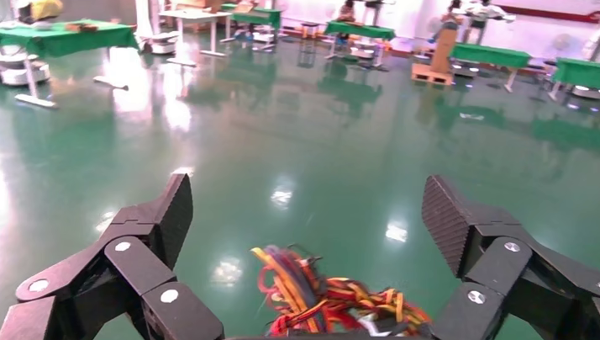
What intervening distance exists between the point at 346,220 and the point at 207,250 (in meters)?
0.741

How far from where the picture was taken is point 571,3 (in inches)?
204.13

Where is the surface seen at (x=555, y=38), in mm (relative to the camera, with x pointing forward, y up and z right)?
(5454, 1927, 3725)

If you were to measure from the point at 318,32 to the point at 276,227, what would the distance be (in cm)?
442.3

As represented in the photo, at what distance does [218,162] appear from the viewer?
2188mm

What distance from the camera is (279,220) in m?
1.845

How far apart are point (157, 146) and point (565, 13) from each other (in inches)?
231.51

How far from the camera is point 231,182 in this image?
2.048 meters

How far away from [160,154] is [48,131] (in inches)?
29.11

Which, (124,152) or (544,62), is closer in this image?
(124,152)

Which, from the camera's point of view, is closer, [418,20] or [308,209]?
[308,209]

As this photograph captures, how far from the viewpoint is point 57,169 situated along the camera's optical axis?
74.39 inches

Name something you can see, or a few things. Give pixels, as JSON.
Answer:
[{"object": "coloured wires", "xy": [328, 294]}]

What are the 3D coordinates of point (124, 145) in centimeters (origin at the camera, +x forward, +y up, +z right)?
(218.2, 15.2, -107.1)

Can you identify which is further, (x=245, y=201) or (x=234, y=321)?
(x=245, y=201)

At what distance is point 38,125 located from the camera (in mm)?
2223

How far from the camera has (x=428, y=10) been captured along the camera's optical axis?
5411 millimetres

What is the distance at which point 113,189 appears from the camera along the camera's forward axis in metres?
1.823
